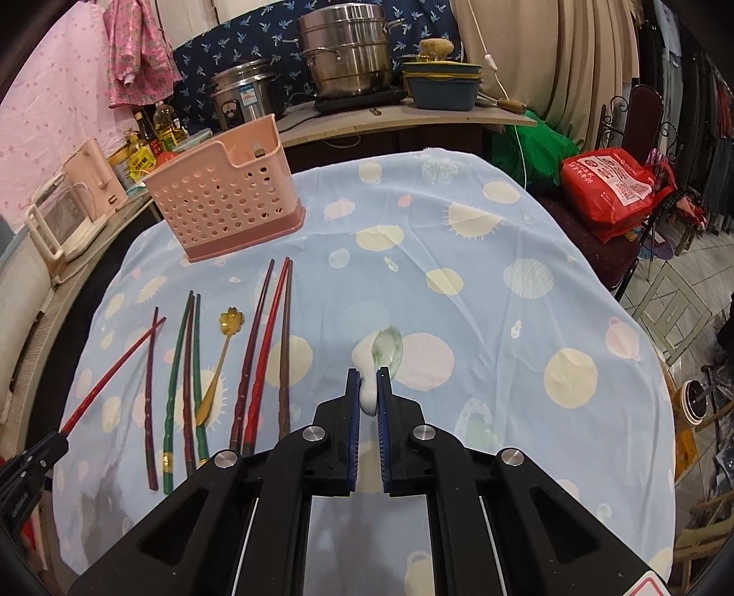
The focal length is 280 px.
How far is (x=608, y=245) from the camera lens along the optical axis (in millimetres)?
629

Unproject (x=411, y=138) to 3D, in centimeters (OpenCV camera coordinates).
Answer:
(12.0, -47.9, 69.3)

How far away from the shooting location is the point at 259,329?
0.816 ft

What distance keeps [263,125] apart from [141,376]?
0.329 m

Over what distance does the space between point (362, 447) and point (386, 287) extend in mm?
139

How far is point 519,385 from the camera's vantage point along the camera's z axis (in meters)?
0.173

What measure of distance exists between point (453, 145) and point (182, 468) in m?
0.920

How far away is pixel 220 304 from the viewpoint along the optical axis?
0.920ft

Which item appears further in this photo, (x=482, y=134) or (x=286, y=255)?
(x=482, y=134)

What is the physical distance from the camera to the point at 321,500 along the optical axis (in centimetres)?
14.9

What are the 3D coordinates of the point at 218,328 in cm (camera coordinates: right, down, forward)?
(-15.2, 2.0, 26.0)

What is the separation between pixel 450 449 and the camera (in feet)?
0.204

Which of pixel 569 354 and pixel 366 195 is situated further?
pixel 366 195

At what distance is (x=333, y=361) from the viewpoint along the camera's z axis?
0.215 metres

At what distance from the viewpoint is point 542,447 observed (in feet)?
0.471

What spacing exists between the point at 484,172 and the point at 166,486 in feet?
1.666

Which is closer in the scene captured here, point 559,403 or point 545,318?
point 559,403

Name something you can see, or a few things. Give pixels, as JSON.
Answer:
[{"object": "white-and-green ceramic spoon", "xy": [388, 351]}, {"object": "red bag", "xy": [610, 188]}, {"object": "red chopstick", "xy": [116, 366]}]
